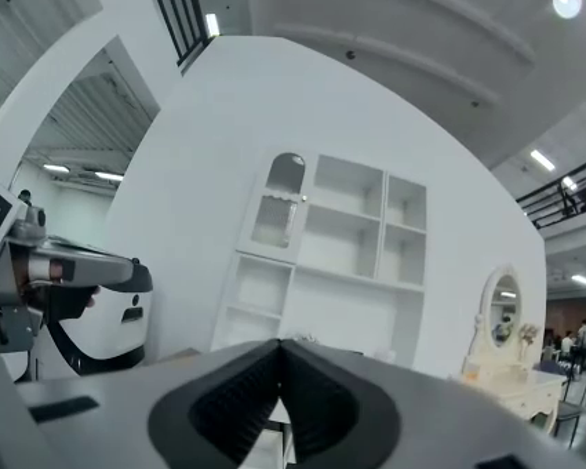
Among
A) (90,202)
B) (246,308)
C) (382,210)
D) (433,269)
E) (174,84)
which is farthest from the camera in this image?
(90,202)

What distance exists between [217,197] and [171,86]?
1.35 metres

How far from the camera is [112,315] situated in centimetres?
63.6

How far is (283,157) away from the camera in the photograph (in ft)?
3.58

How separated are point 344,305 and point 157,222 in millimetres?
1286

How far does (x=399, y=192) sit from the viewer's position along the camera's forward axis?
1255 millimetres

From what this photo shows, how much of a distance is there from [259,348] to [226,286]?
886 mm

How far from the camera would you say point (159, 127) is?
4.680ft

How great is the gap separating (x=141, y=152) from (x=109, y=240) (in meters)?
0.73

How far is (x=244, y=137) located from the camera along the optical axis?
1414mm

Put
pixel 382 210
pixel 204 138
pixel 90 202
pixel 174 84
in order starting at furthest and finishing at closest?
pixel 90 202
pixel 174 84
pixel 204 138
pixel 382 210

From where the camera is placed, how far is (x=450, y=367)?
109.1cm

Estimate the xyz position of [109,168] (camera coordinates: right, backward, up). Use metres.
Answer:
(-3.176, -2.793, 1.161)

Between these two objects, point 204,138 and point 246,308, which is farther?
point 204,138

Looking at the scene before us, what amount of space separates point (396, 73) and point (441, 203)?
404.2cm

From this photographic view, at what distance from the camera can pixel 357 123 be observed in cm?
153.2

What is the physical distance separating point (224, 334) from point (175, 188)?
1.00 meters

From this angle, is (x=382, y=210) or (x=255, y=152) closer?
(x=382, y=210)

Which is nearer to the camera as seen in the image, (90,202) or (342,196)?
(342,196)

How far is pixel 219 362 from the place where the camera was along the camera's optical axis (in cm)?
7.9

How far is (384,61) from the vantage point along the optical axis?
359.7 centimetres

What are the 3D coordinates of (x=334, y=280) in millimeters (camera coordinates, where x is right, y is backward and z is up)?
(244, -1194, -271)

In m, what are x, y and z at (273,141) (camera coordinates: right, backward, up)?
(-0.135, -1.418, 0.671)
